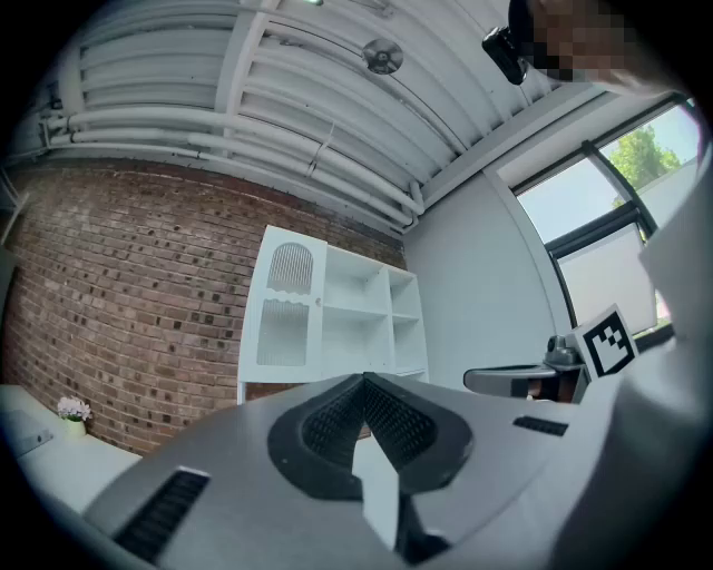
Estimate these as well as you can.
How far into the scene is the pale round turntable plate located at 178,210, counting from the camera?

Not in the image.

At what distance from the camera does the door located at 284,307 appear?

62.7 centimeters.

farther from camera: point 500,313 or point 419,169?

Point 419,169.

